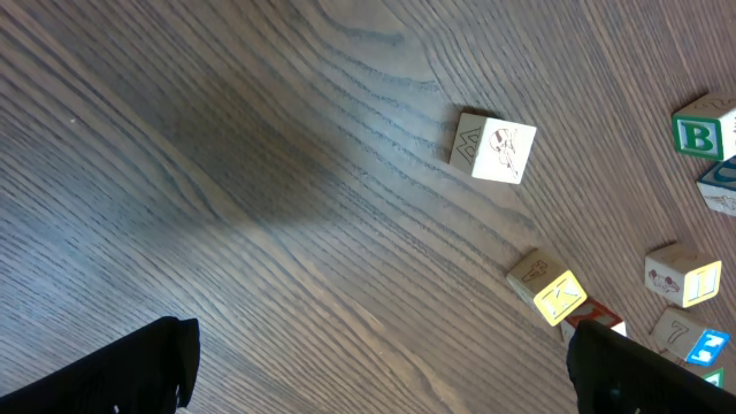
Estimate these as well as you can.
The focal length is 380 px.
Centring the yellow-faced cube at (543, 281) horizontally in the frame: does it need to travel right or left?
Left.
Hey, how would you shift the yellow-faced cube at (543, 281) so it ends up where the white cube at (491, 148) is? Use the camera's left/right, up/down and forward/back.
Left 4.6 centimetres; up 7.5 centimetres; back 4.1 centimetres.
